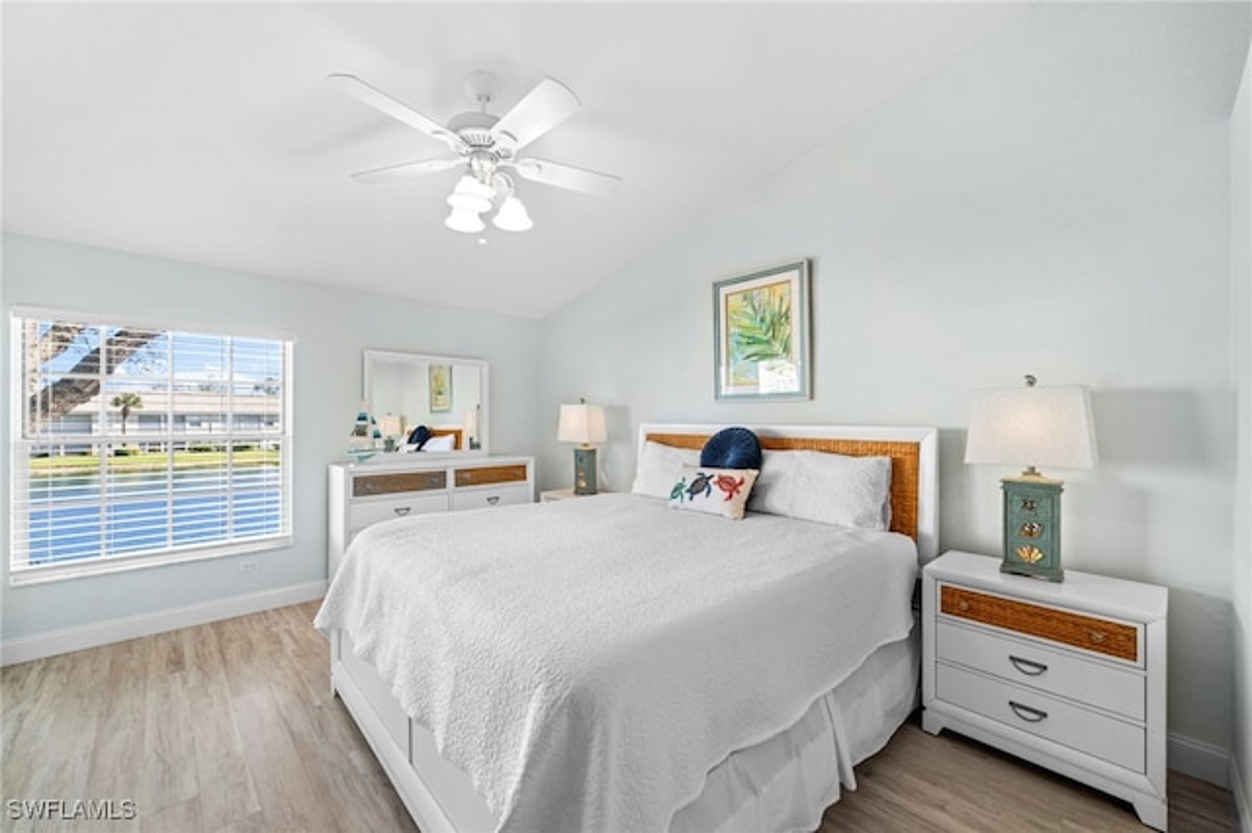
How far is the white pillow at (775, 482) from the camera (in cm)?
279.5
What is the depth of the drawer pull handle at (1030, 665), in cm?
191.7
